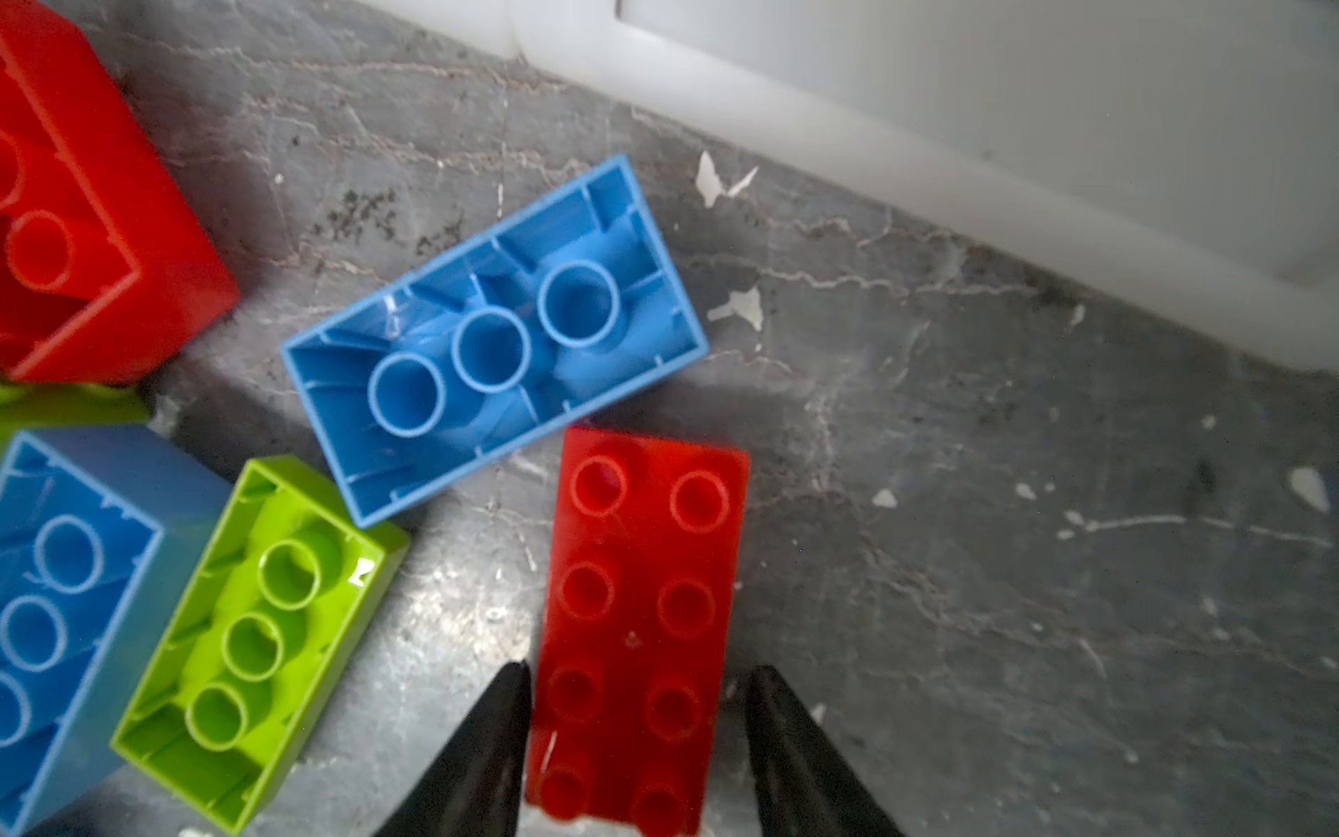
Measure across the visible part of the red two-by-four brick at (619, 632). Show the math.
True span ≈ 3.0 cm
Edges: (545, 623), (725, 646)
Apparent span = √((725 − 545)² + (646 − 623)²) = 181 px
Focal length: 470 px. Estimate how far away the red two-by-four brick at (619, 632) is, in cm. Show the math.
Depth = focal length × true span / apparent span = 470 × 3.0 / 181 = 7.8 cm
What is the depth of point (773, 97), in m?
0.06
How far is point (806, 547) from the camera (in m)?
0.10
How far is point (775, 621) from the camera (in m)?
0.10
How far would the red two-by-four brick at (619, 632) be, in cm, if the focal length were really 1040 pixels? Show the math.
Depth = focal length × true span / apparent span = 1040 × 3.0 / 181 = 17.2 cm
